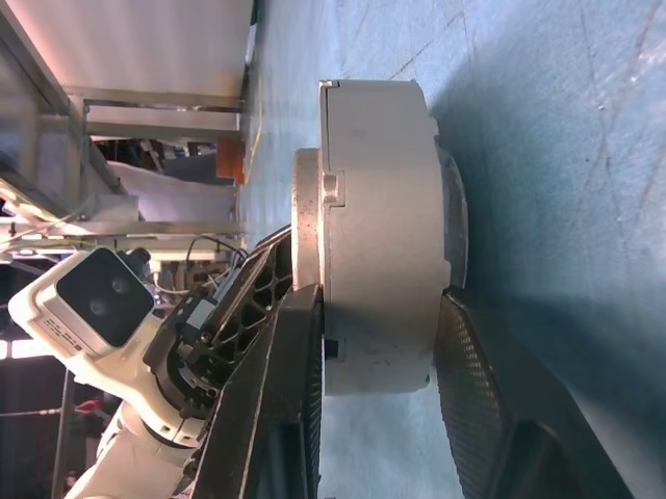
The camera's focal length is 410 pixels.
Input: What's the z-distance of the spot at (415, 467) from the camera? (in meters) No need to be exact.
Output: The camera is 0.15m from the spot at (415, 467).
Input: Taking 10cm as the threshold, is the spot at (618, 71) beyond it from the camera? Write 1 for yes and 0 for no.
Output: 0
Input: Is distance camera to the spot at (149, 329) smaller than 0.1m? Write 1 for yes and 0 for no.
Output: 0
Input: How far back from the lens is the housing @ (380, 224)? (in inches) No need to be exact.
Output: 3in.
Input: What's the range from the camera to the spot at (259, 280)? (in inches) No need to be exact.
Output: Roughly 6in.
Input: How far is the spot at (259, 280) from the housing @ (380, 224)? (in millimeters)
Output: Approximately 70mm.
